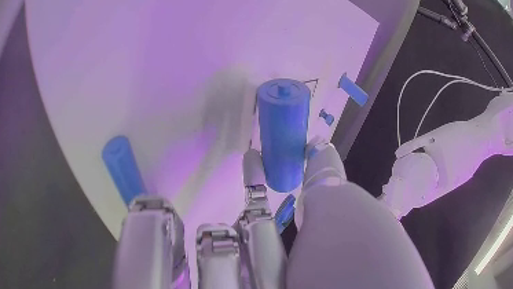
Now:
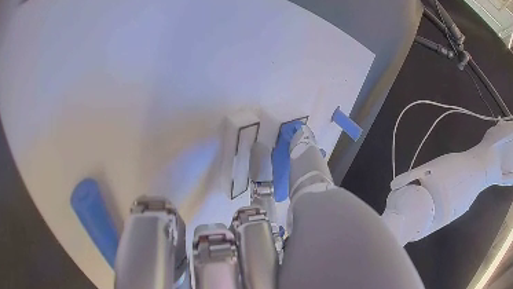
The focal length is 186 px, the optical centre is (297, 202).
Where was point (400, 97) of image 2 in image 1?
[405, 66]
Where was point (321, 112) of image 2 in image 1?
[328, 77]
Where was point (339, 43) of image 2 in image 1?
[343, 11]
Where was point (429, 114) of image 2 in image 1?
[433, 84]
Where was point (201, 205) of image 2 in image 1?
[218, 167]
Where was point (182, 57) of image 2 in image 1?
[204, 23]
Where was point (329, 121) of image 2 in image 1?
[336, 87]
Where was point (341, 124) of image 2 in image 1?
[348, 90]
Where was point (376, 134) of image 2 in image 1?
[380, 103]
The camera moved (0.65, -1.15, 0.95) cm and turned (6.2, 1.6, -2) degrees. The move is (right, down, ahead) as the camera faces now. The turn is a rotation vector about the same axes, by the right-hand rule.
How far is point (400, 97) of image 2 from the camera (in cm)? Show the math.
In image 1: (405, 66)
Lens distortion: too large to triangulate
Depth by eye ≈ 59.4 cm
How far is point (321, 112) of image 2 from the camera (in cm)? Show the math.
In image 1: (328, 77)
Lens distortion: too large to triangulate
Depth by eye ≈ 20.9 cm
